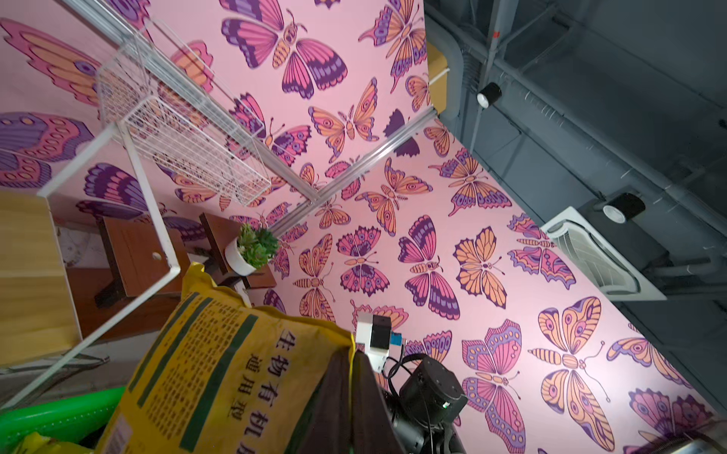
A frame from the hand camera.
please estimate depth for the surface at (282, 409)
8.9 cm.
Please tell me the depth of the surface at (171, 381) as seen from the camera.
10.3 cm.
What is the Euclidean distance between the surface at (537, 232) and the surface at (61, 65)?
107.8 cm.
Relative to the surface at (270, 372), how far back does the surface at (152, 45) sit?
30.5 cm.
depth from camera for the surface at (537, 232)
74.5 cm.
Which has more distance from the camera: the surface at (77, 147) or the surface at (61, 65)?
The surface at (77, 147).
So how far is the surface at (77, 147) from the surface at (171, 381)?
60.5 cm.
